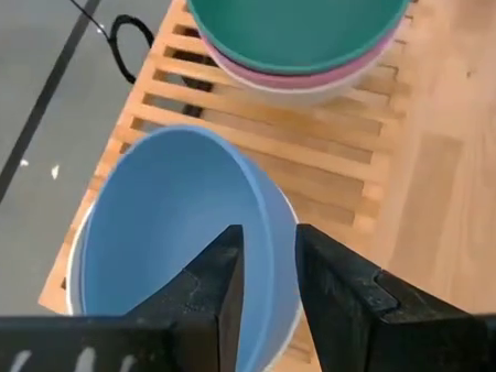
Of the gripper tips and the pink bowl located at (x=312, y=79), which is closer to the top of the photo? the pink bowl located at (x=312, y=79)
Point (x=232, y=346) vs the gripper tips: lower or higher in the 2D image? lower
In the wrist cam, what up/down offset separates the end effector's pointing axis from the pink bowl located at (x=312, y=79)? up 3.8 centimeters
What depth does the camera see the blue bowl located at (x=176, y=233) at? 23.1 centimeters
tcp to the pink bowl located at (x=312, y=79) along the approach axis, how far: 13.4 centimeters
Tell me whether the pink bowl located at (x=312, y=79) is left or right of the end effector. right
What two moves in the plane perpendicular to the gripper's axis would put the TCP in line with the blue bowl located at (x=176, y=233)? left 5.3 centimeters; down 5.6 centimeters
